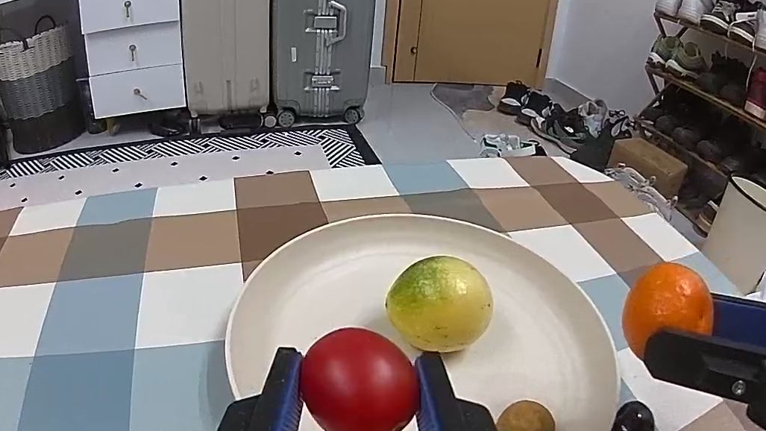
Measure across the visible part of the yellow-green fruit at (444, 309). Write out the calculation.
Physical size ≈ 4.9 cm
Edge pixels: (409, 266), (472, 343)
Apparent size = √((472 − 409)² + (343 − 266)²) = 99 px
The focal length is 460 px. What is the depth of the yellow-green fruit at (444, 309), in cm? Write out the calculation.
Depth = focal length × physical size / apparent size = 460 × 4.9 / 99 = 22.8 cm
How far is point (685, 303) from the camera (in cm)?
13.1
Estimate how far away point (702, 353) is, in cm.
11.7
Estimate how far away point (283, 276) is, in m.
0.257
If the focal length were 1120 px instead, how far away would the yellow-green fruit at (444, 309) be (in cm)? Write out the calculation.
Depth = focal length × physical size / apparent size = 1120 × 4.9 / 99 = 55.4 cm
